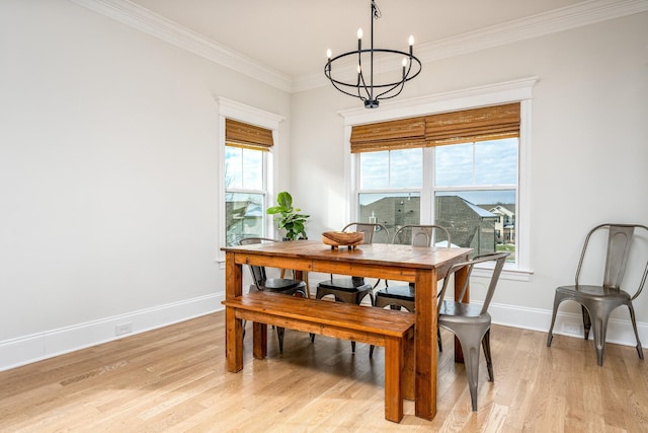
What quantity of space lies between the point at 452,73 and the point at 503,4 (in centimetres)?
84

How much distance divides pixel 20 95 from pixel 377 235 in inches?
144

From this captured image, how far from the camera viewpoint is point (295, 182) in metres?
5.35

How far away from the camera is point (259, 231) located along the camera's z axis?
5020 mm

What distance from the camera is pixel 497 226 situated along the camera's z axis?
3.95 m

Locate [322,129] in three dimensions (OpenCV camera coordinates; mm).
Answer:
(-20, -1145, 5059)

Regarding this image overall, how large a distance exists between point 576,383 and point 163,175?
3746 millimetres

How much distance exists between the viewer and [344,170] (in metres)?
4.89

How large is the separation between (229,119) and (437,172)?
2.45 m

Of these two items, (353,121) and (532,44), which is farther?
(353,121)

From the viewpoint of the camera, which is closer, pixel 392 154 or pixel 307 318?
pixel 307 318

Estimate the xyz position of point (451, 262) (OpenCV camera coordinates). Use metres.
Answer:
(0.79, 0.28, 2.38)

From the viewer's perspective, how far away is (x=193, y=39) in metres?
3.95

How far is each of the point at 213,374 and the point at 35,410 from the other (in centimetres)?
98

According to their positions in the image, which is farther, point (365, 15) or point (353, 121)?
point (353, 121)

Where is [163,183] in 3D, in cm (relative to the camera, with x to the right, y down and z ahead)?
(-157, -33, 375)

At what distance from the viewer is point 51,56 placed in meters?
2.94

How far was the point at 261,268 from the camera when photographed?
3256 millimetres

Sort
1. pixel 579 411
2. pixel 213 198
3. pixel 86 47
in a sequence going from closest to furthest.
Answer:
pixel 579 411
pixel 86 47
pixel 213 198

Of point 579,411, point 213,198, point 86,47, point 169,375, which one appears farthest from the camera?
point 213,198

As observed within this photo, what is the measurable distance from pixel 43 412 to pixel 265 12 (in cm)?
340

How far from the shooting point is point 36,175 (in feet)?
9.39

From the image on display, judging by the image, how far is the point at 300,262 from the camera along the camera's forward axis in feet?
8.46
